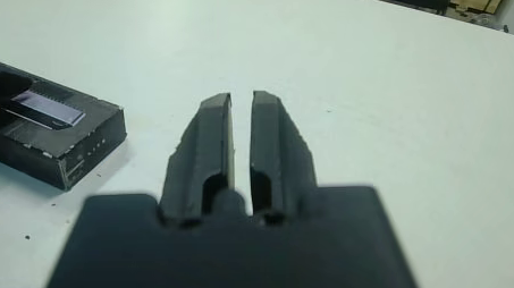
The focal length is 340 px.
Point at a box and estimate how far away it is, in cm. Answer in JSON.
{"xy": [55, 129], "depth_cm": 19.1}
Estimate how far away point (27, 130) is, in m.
0.187
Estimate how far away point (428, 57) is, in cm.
41.5
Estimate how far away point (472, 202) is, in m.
0.225
